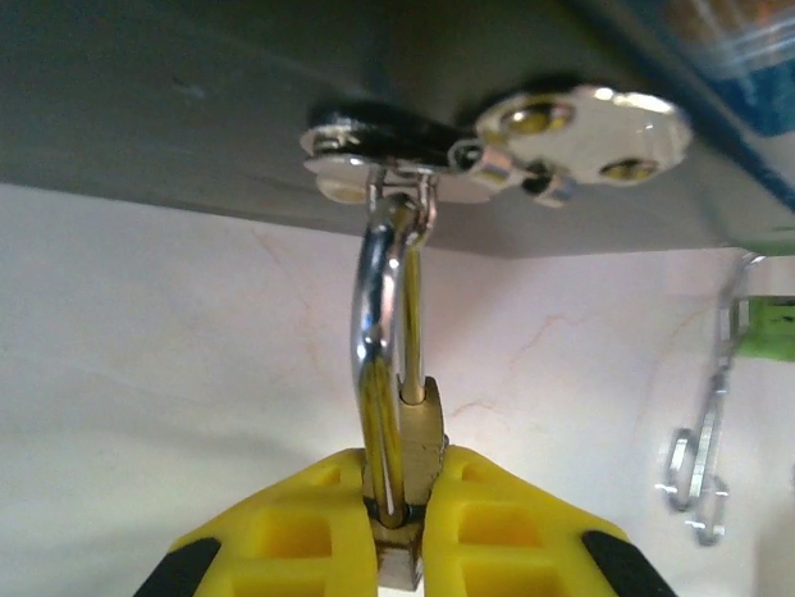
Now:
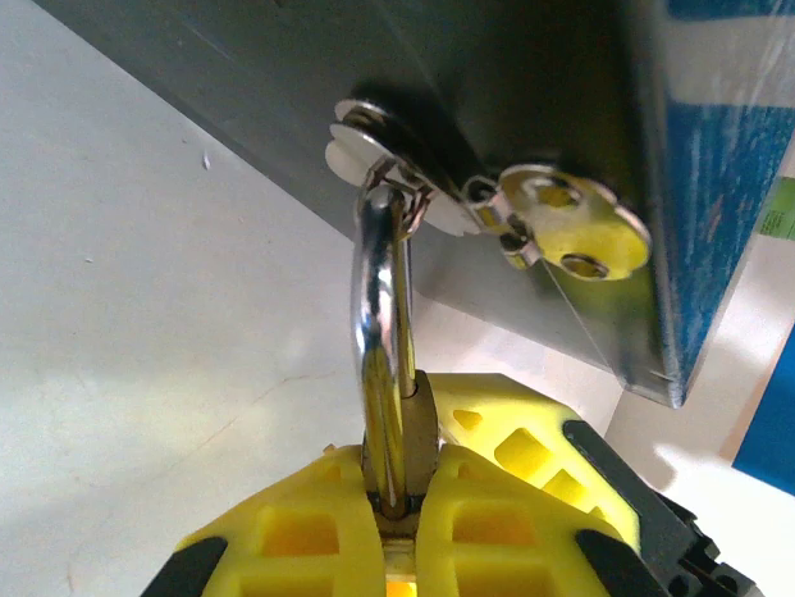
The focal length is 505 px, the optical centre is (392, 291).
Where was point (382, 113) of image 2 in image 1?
moved
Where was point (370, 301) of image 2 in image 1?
moved
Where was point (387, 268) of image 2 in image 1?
moved
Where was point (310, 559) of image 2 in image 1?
on the gripper
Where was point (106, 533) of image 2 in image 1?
out of view
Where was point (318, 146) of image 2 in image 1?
moved
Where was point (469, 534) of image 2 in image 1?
on the gripper
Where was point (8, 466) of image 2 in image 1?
out of view
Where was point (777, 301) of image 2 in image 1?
out of view
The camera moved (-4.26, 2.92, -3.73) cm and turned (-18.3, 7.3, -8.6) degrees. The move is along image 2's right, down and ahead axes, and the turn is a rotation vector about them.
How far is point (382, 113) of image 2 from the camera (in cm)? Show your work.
Match in image 1: it moved, so can't triangulate
Estimated depth ≈ 6.0 cm
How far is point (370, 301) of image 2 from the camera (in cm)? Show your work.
Match in image 1: it moved, so can't triangulate
Estimated depth ≈ 6.3 cm
